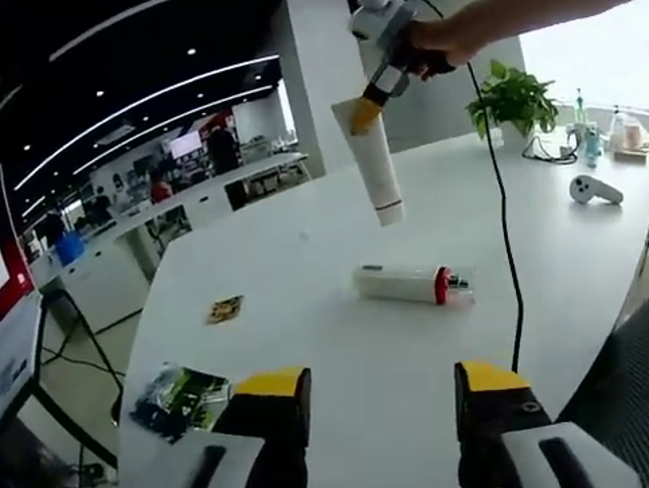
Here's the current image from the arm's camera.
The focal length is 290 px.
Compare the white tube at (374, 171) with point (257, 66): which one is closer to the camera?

white tube at (374, 171)

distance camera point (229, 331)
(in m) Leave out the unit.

0.41

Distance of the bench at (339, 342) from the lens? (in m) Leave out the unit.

0.33

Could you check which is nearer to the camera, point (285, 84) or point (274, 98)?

point (285, 84)

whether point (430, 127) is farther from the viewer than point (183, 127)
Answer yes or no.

No

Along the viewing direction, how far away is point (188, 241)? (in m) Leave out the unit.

0.94

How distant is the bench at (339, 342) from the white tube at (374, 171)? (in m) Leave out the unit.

0.23

